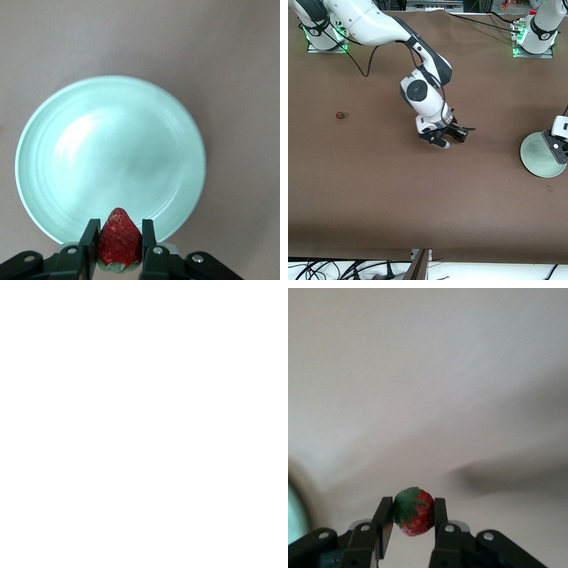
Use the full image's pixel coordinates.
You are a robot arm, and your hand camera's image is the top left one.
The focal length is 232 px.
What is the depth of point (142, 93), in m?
0.235
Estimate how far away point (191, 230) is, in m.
0.292
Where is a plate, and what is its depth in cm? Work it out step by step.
Location: (43, 178)
Edges: (14, 161), (205, 157)
Size in the image = sqrt((205 - 14)**2 + (161 - 157)**2) = 191 px
True size ~ 19.6 cm
Depth = focal length * true size / size in the image = 232 * 19.6 / 191 = 23.8 cm
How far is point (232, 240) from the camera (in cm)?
30.1
